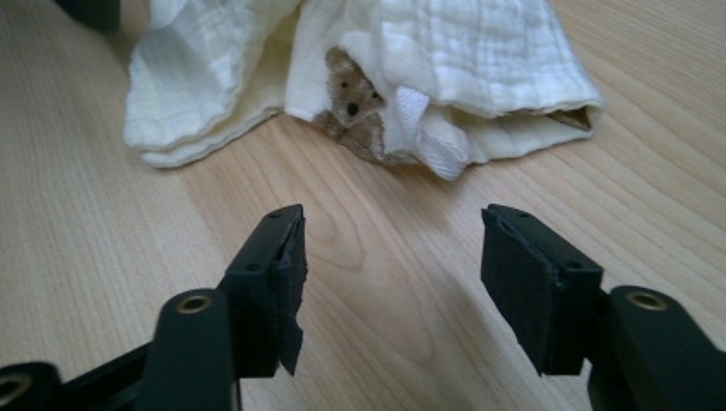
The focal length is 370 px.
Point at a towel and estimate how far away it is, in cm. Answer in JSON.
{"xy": [444, 84], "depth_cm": 11.8}
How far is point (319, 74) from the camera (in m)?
0.148
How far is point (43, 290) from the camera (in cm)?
12.8
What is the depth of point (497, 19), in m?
0.125
